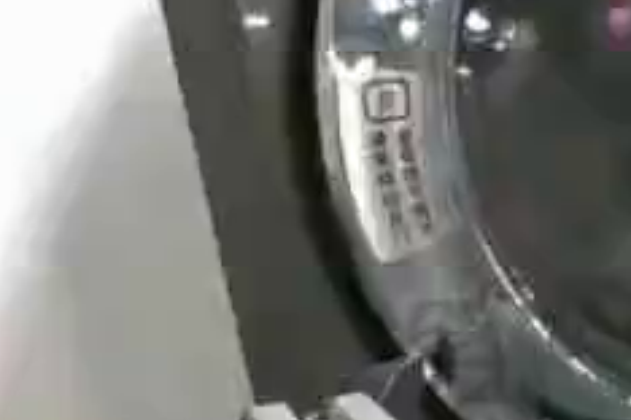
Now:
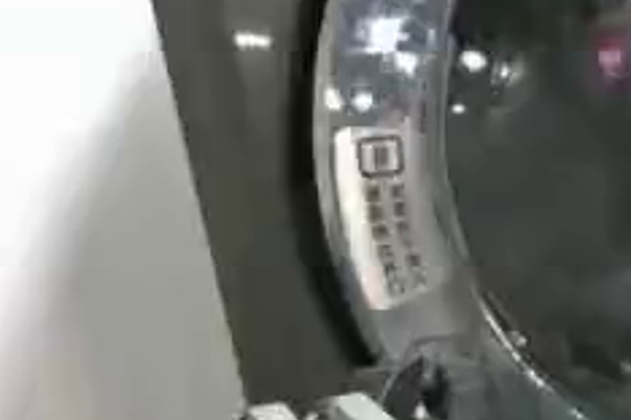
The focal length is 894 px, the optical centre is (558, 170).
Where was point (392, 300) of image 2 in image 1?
[398, 252]
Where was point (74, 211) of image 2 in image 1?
[67, 177]
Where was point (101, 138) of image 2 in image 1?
[95, 103]
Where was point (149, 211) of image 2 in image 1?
[144, 178]
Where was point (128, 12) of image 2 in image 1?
out of view
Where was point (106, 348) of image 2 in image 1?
[99, 317]
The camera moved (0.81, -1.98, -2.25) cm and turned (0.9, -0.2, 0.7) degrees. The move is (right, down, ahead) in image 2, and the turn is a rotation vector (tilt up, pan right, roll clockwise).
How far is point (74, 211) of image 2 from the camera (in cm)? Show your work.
Same point in image 1: (67, 177)
Lens distortion: small
Without the rotation = (67, 177) rotated by (-0.9, 0.2, -0.7) degrees = (71, 197)
Parallax in y = 197 - 211 = -14 px
Pixels from centre = 197 - 170 = 27 px
Depth = (focal length × move down - pixels from centre × move ahead) / parallax = (894 × (-1.98) - 27 × (-2.25)) / (-14) = (-1770.12 - (-60.75)) / (-14) = -1709.37 / (-14) = 122.1 cm
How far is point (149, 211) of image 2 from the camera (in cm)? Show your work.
Same point in image 1: (144, 178)
Lens distortion: small
Without the rotation = (144, 178) rotated by (-0.9, 0.2, -0.7) degrees = (148, 197)
Parallax in y = 197 - 211 = -14 px
Pixels from centre = 197 - 170 = 27 px
Depth = (focal length × move down - pixels from centre × move ahead) / parallax = (894 × (-1.98) - 27 × (-2.25)) / (-14) = (-1770.12 - (-60.75)) / (-14) = -1709.37 / (-14) = 122.1 cm
